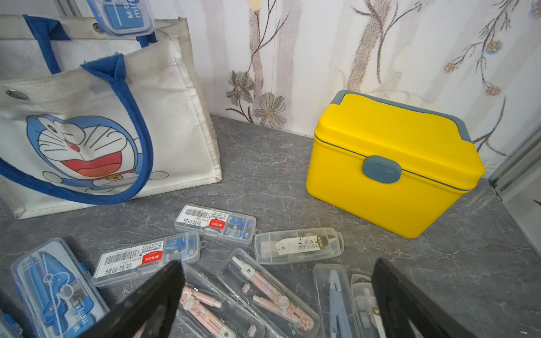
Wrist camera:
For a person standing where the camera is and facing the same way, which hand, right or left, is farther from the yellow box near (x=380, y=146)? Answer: left
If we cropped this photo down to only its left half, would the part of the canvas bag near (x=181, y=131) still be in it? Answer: yes
